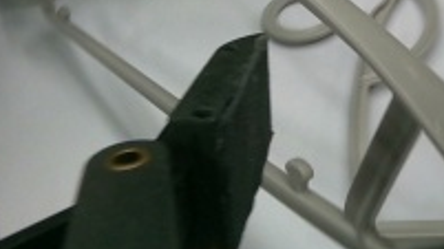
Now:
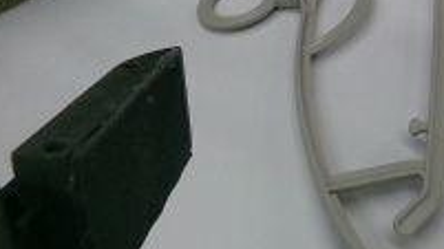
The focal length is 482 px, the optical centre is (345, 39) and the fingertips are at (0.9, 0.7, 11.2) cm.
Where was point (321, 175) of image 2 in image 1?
[365, 220]
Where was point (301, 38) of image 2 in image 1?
[361, 64]
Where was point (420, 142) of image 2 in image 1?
out of view
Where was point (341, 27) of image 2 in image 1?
[404, 58]
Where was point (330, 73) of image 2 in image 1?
[385, 108]
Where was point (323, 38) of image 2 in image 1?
[384, 68]
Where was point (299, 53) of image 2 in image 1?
[357, 81]
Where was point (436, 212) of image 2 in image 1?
out of view
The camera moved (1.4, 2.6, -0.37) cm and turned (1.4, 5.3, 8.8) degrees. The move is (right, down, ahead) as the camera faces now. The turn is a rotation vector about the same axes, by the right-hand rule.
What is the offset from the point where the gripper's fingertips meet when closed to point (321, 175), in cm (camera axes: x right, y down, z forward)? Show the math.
In image 1: (365, 220)
Lens distortion: small
Corrected for the turn = (365, 220) rotated by (-1.4, -5.3, -8.8) degrees = (349, 231)
Shift in y = 231 − 175 = 56 px
Pixels from centre = 231 − 39 = 192 px
Depth = (focal length × move down − pixels from centre × move ahead) / shift = (482 × 2.6 − 192 × (-0.37)) / 56 = (1253.2 − (-71.04)) / 56 = 1324.24 / 56 = 23.6 cm
Right of the camera = (x − centre x) × depth / focal length = (321 − 345) × 23.6 / 482 = -1.2 cm
Down from the camera = (y − centre y) × depth / focal length = (175 − 39) × 23.6 / 482 = 6.7 cm
Offset = (right, down, depth) − fingertips = (-1.2, 6.7, 23.6) − (0.9, 0.7, 11.2) = (-2.1, 6.0, 12.4) cm
Between the fingers? no
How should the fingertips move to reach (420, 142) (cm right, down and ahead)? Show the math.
In image 1: out of view, so can't triangulate
Depth by eye ≈ 25.9 cm
Right of the camera = (x − centre x) × depth / focal length = (420 − 345) × 25.9 / 482 = 4.0 cm
Down from the camera = (y − centre y) × depth / focal length = (142 − 39) × 25.9 / 482 = 5.5 cm
Offset = (right, down, depth) − fingertips = (4.0, 5.5, 25.9) − (0.9, 0.7, 11.2) = (3.1, 4.8, 14.7) cm
Between the fingers? no
